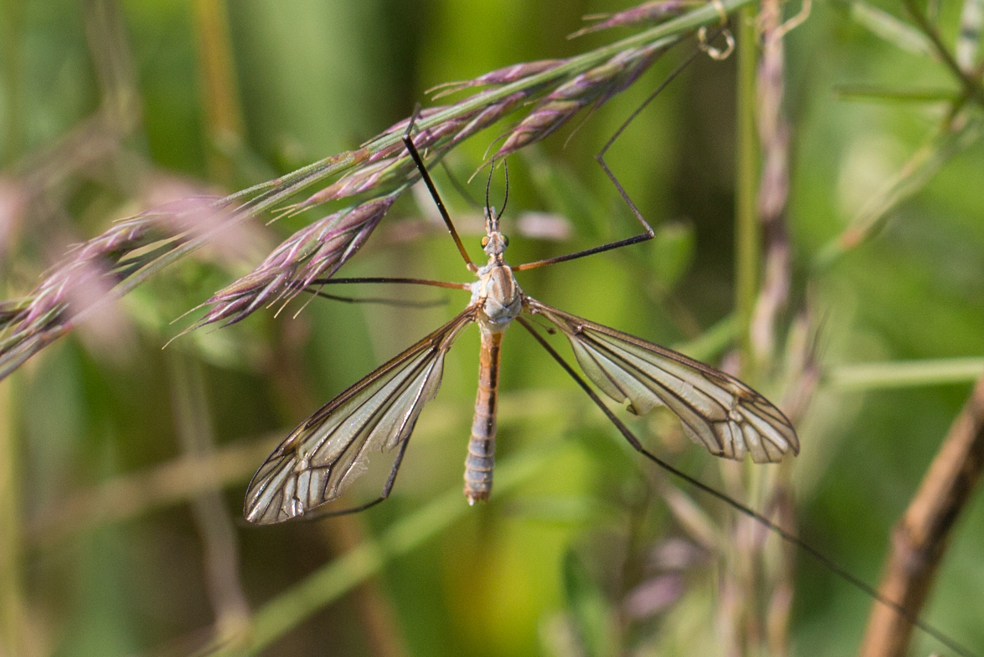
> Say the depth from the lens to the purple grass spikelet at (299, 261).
5.8 centimetres
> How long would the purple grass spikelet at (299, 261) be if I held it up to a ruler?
1.3 centimetres
